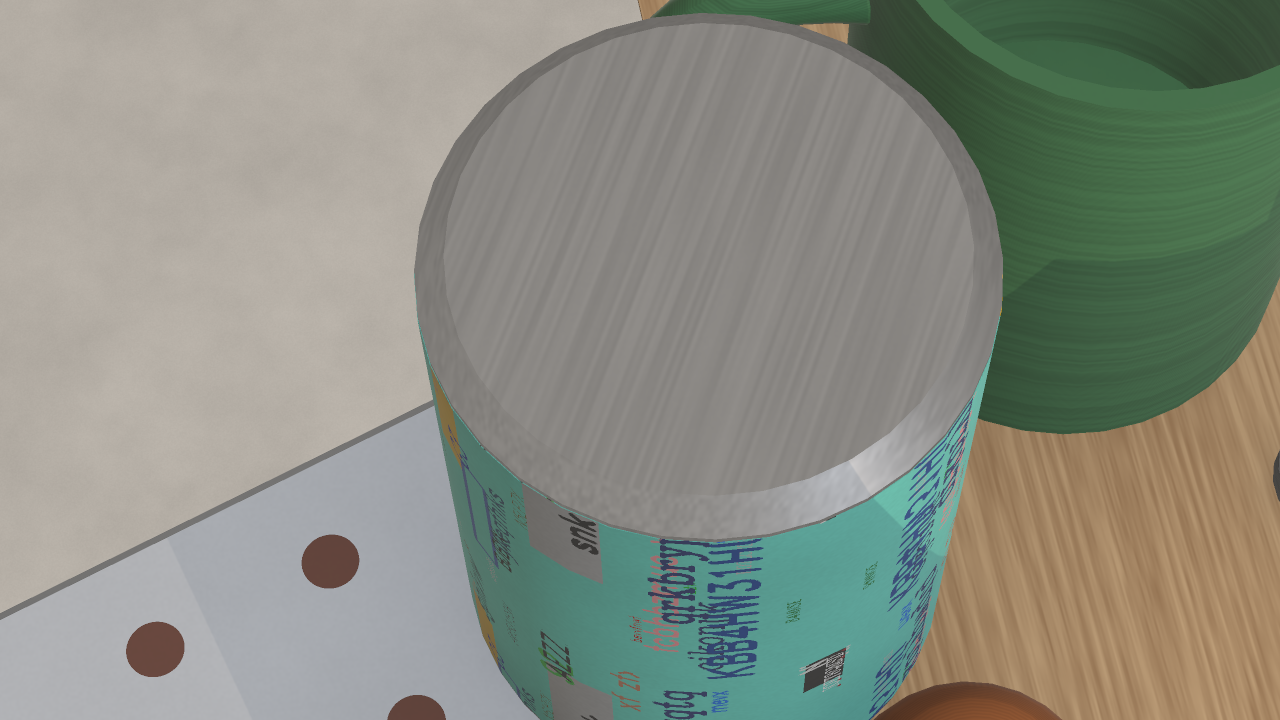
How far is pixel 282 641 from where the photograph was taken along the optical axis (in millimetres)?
455

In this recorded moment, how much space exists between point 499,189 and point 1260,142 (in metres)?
0.10

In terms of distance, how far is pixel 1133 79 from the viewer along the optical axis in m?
0.49

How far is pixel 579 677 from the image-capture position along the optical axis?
40.7cm

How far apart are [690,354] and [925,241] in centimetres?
3.3

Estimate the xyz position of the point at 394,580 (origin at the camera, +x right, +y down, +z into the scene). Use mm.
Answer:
(-39, 35, 459)

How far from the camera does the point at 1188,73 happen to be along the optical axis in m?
0.48

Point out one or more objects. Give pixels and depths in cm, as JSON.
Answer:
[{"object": "can", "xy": [707, 369], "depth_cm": 35.1}]

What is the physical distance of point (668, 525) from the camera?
0.34 metres

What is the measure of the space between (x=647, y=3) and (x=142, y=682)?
14.7 centimetres

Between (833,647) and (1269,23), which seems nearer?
(833,647)

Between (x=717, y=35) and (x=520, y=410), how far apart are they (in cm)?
5.8

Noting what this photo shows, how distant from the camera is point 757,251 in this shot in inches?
14.08

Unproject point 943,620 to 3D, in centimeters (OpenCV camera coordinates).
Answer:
(4.8, 4.1, 45.3)

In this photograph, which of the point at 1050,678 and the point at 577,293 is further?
the point at 1050,678

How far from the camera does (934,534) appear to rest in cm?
38.8

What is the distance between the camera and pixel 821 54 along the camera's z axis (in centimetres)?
36.9

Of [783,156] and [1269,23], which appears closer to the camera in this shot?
[783,156]
